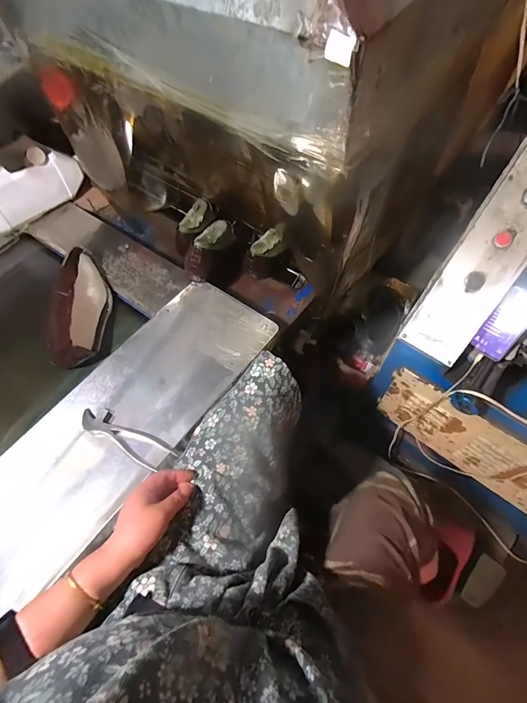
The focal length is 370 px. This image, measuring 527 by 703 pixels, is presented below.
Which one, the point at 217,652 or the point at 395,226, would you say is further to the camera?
the point at 395,226

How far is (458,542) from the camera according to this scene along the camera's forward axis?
39.49 inches

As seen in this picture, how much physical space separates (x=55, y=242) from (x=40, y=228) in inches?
1.91

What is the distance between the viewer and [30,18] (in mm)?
687

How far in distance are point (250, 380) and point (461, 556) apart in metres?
0.824

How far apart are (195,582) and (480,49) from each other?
39.90 inches

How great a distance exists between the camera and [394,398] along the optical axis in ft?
3.355

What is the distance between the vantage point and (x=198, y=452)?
551 mm

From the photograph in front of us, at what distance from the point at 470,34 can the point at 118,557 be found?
0.931 m

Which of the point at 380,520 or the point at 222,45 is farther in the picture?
the point at 380,520

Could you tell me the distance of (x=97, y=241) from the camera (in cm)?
105.6

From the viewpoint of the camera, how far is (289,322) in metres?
0.802

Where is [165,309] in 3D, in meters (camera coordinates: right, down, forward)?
(-0.198, -0.084, 0.739)

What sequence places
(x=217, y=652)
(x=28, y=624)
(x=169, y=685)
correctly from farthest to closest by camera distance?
(x=28, y=624)
(x=217, y=652)
(x=169, y=685)

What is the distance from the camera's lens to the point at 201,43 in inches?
19.57

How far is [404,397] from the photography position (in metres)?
0.971

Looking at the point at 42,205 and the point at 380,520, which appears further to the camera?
the point at 42,205

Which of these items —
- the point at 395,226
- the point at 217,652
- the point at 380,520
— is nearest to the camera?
the point at 217,652

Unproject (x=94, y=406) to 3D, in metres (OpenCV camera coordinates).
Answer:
(-0.303, 0.098, 0.653)

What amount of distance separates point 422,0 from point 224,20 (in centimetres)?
23.4

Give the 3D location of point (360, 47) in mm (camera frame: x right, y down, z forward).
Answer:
(102, -320, 386)

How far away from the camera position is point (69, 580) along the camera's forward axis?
400 mm

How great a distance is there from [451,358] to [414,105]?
48.3 centimetres
